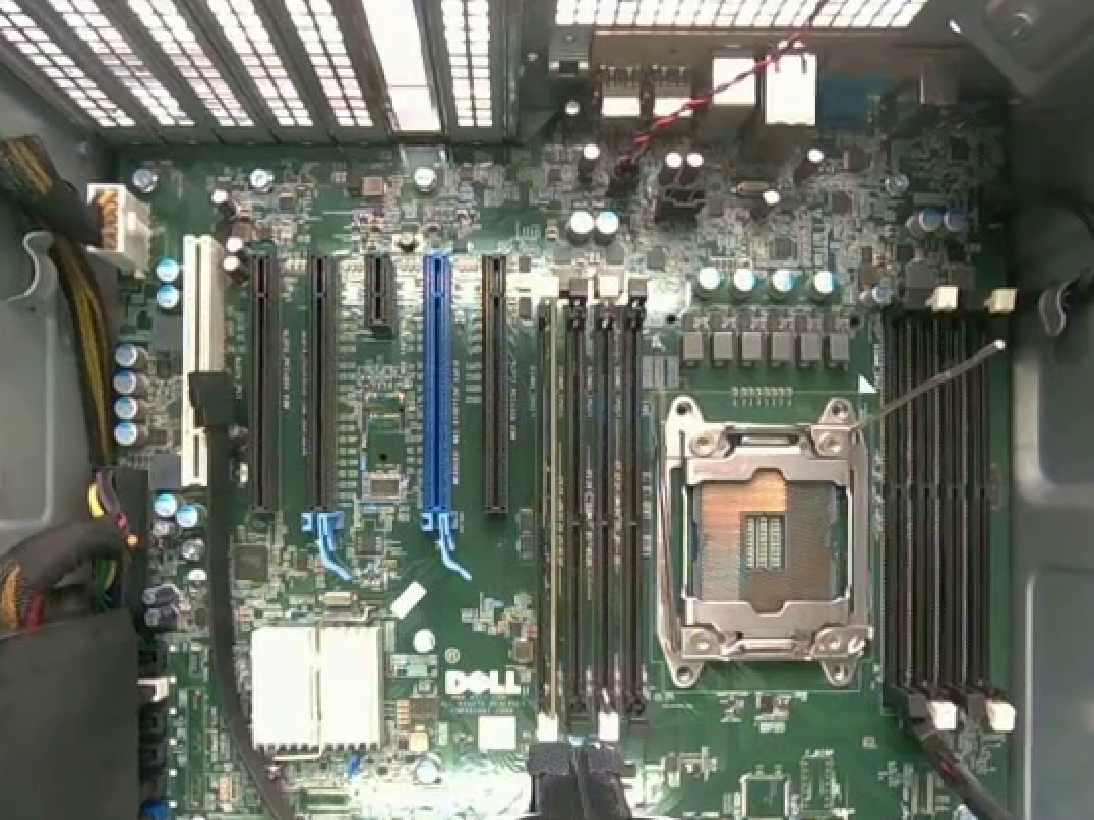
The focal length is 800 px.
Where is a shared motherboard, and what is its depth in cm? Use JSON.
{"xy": [578, 477], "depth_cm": 28.7}
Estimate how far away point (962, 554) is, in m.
0.289
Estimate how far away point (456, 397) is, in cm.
28.8
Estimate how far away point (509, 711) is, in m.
0.288
